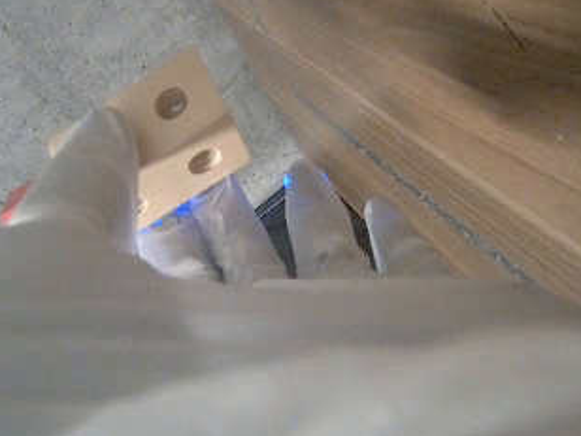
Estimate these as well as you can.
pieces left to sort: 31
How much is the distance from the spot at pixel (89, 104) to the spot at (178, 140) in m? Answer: 0.645
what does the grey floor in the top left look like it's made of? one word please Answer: concrete
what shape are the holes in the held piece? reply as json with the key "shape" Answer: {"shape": "round"}
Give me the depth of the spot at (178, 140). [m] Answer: 0.135
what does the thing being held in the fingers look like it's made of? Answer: it looks like it's made of pale wood.
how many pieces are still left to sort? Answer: 31 pieces
